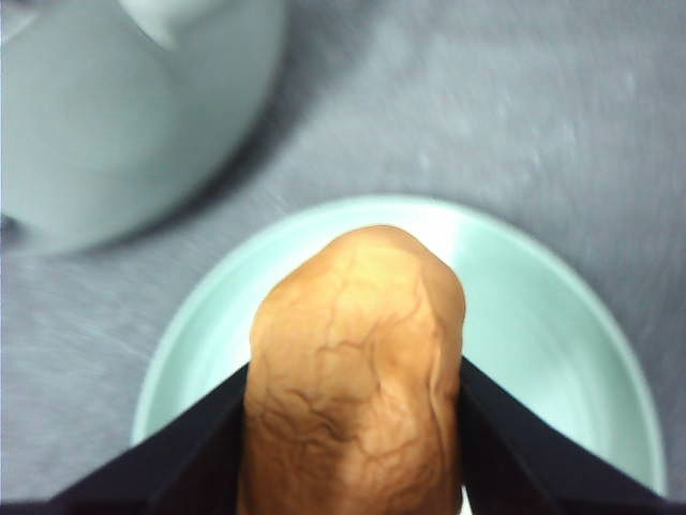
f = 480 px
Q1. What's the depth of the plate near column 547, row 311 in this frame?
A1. ~20.4 centimetres

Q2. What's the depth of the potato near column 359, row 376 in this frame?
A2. ~8.8 centimetres

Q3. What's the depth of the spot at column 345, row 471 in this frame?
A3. ~8.3 centimetres

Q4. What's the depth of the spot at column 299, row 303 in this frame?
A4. ~9.6 centimetres

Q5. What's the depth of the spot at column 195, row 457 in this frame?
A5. ~7.8 centimetres

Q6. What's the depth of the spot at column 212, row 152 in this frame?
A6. ~23.1 centimetres

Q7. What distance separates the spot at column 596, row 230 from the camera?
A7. ~22.1 centimetres

